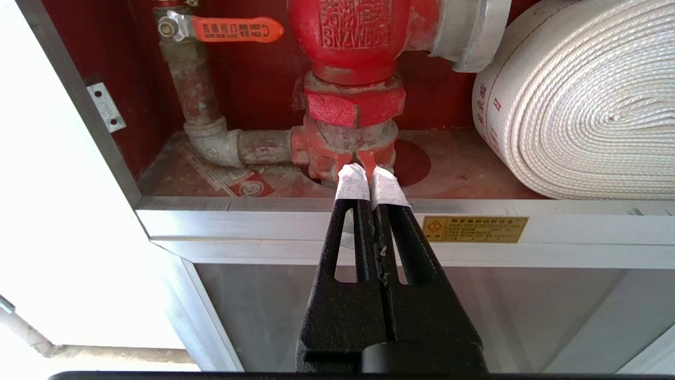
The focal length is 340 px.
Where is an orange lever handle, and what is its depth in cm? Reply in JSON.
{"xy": [261, 29], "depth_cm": 25.6}
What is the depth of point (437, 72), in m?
0.39
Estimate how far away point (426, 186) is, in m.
0.35
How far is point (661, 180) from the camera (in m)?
0.30
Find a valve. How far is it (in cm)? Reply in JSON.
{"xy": [179, 27], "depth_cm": 27.2}
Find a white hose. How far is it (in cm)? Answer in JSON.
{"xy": [575, 86], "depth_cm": 26.6}
